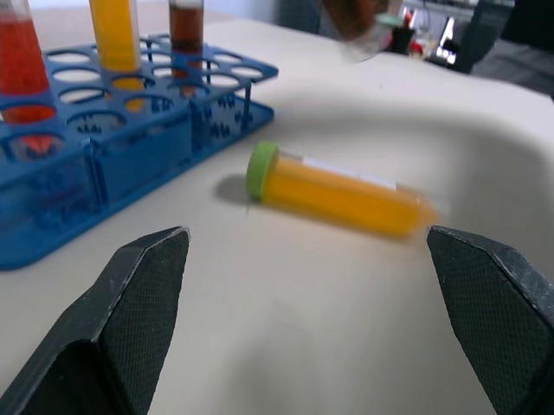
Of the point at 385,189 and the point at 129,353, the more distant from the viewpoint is the point at 385,189.
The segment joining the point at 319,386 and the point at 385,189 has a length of 11.7cm.
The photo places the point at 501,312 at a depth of 6.8cm.
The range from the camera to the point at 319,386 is 12.5cm.
